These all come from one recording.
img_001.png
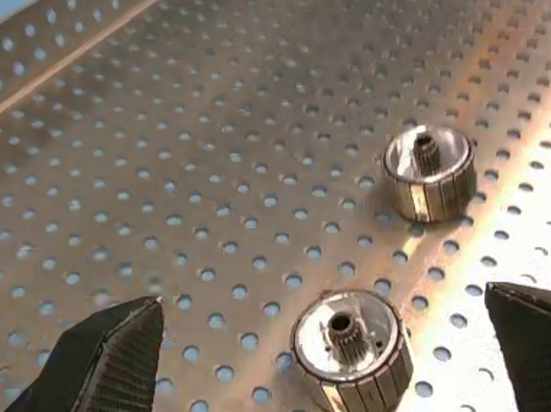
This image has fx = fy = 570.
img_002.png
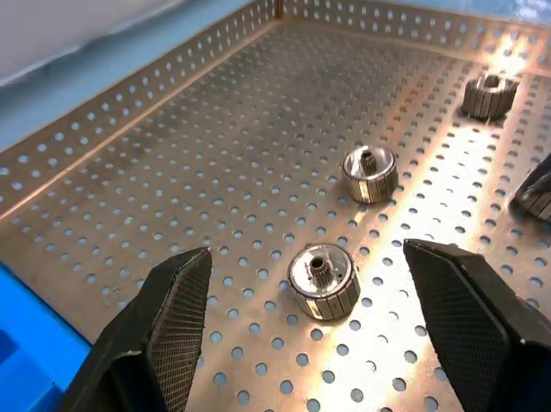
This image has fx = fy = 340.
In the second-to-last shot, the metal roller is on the right.
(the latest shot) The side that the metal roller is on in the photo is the right.
